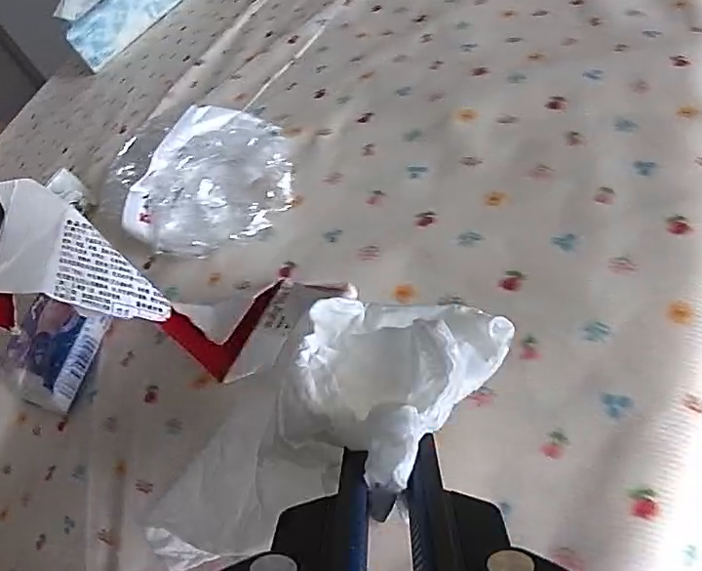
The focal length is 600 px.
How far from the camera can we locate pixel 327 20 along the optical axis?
0.362m

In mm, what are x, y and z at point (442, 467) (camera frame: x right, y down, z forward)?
(25, 50, 158)

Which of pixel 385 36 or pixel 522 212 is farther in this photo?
pixel 385 36

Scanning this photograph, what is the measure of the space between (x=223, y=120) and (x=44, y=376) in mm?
142

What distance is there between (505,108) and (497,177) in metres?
0.040

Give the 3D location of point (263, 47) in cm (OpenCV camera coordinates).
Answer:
(-6.0, -16.1, 38.1)

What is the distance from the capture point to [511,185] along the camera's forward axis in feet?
0.683

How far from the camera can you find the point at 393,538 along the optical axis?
0.492ft

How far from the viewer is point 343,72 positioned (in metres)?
0.310

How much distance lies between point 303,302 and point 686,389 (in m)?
0.130

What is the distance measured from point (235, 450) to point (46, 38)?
1907 millimetres

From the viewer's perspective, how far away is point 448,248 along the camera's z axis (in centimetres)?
20.3

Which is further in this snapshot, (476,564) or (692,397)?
(692,397)

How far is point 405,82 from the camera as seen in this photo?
27.9 cm

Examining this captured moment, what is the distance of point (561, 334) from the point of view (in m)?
0.165

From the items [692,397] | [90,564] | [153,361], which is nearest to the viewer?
[692,397]

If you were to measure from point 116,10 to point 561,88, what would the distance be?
48.5 cm

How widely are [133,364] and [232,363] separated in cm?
5.7

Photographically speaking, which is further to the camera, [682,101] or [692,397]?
[682,101]

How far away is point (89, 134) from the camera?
1.460ft

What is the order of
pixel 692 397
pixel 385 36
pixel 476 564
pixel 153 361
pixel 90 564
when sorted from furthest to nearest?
1. pixel 385 36
2. pixel 153 361
3. pixel 90 564
4. pixel 692 397
5. pixel 476 564

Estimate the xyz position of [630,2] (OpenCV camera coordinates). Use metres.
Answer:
(0.134, -0.139, 0.246)

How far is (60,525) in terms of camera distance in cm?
20.6
